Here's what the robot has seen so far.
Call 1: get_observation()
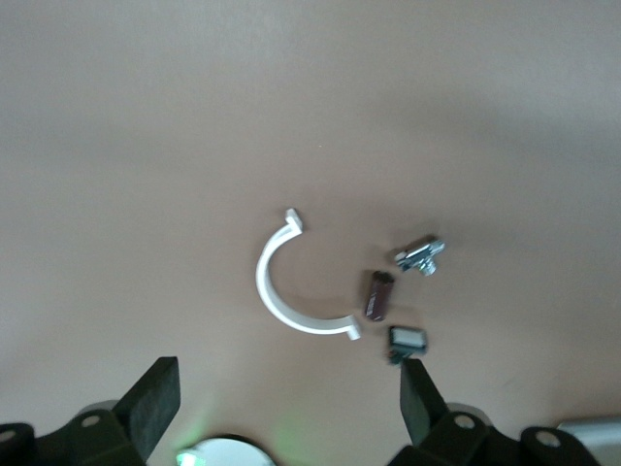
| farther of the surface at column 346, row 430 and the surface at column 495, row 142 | the surface at column 346, row 430 |
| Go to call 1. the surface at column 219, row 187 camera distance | 46 centimeters |
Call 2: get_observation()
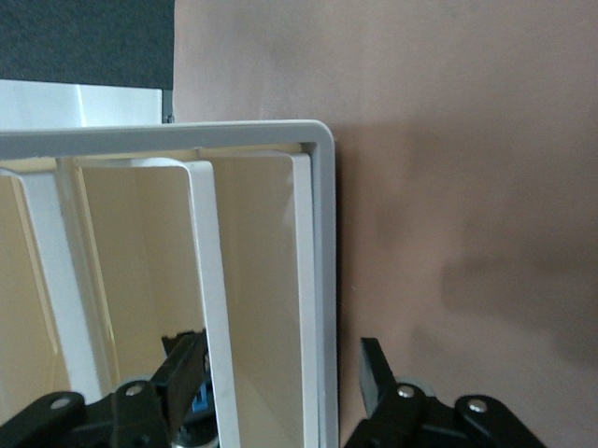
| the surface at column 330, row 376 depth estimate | 26 centimeters |
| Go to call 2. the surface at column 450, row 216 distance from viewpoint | 17 centimeters |
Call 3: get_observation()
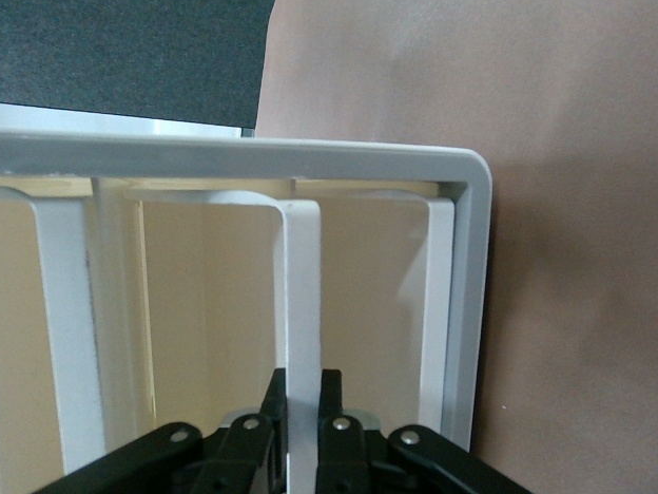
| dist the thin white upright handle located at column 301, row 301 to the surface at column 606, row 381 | 10 centimeters |
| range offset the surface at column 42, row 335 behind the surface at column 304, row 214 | 7 centimeters |
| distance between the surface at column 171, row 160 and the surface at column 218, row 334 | 13 centimeters |
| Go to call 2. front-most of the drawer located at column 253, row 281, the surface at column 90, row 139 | the surface at column 90, row 139 |
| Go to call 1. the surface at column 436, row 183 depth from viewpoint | 44 centimeters |
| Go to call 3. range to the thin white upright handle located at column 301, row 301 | 13 centimeters |
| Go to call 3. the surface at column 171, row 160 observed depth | 12 centimeters |
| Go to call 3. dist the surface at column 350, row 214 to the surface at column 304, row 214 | 11 centimeters |
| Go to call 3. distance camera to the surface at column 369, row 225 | 22 centimeters |
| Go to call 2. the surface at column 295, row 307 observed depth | 24 centimeters |
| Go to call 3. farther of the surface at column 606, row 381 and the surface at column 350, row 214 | the surface at column 350, row 214 |
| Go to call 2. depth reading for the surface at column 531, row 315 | 14 centimeters |
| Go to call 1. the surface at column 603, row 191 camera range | 42 centimeters |
